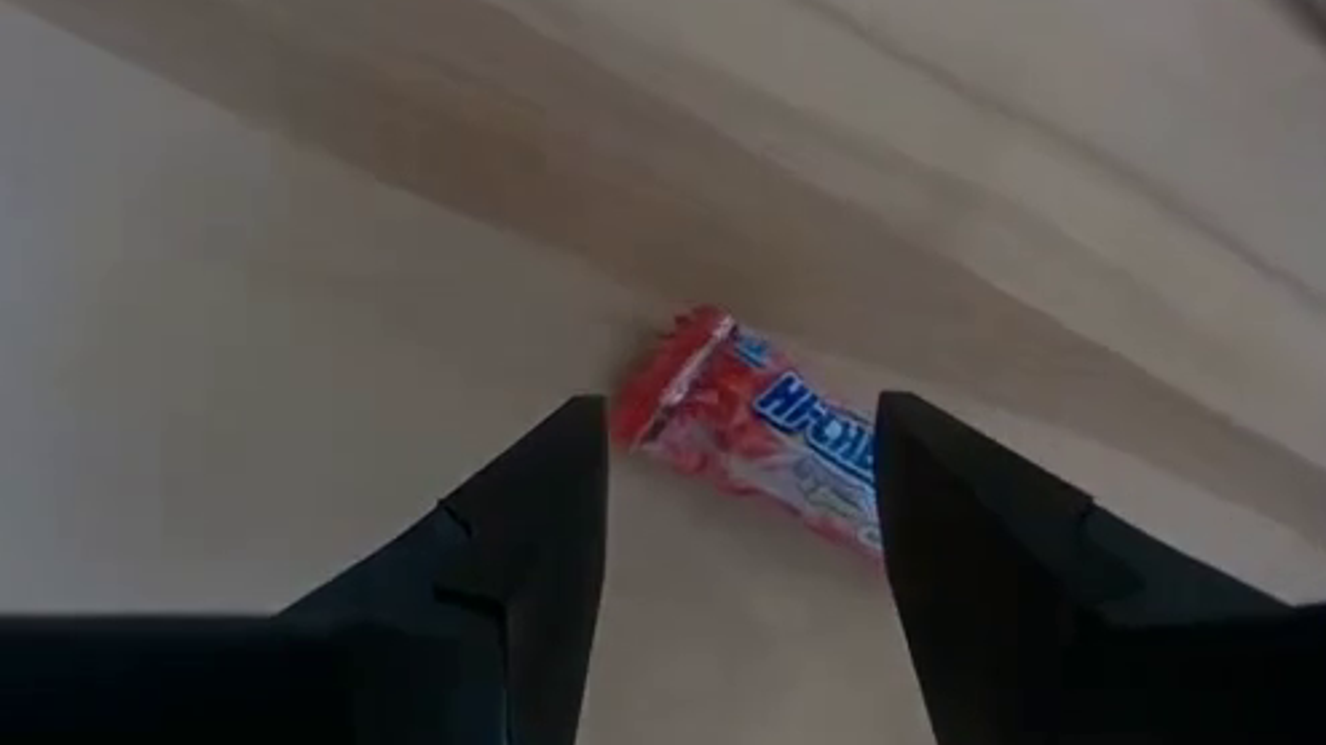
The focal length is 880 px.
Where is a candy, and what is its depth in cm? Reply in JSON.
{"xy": [719, 408], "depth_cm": 12.4}
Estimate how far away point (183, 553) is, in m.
0.116
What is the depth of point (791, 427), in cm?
12.5
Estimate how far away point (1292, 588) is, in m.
0.163
